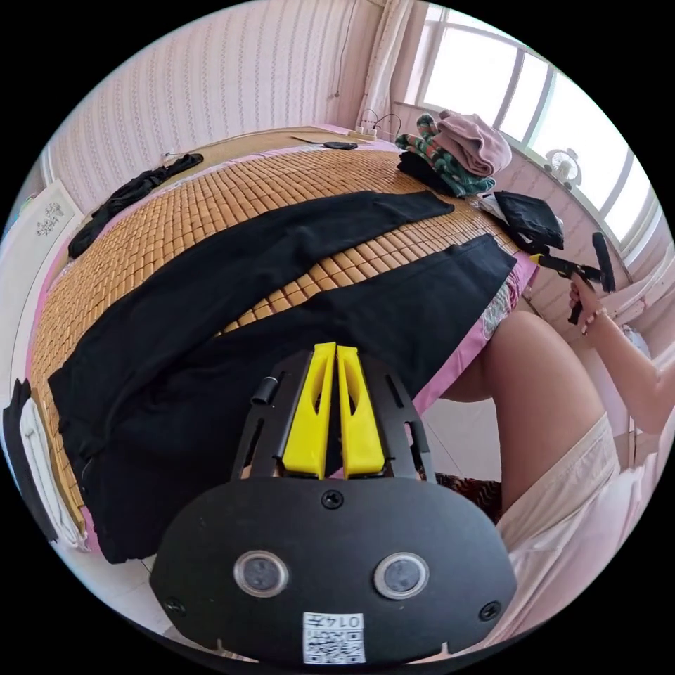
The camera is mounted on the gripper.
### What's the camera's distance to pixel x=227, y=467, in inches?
About 6.3 in.

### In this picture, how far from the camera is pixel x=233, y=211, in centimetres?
Depth: 35.1 cm.

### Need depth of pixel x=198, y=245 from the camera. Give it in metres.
It's roughly 0.250 m from the lens.

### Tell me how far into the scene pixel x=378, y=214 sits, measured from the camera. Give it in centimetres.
About 36.6 cm.

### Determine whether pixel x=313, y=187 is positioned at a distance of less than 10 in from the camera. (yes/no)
No.

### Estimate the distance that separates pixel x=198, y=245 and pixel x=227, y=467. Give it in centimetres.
It's about 32.2 cm.

